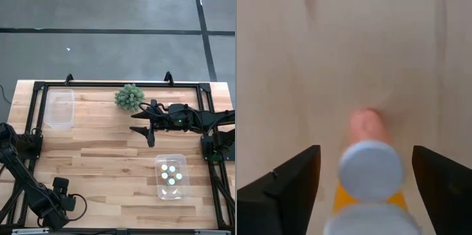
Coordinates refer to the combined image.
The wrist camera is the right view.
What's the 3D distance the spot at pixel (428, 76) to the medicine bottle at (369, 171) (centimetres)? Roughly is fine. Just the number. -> 8
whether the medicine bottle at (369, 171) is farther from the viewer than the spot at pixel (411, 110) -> No
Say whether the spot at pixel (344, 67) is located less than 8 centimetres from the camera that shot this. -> No
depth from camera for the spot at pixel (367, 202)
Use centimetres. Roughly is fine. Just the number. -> 9
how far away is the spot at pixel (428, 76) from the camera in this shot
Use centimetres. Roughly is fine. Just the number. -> 14
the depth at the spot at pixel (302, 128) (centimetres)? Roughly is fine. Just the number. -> 15
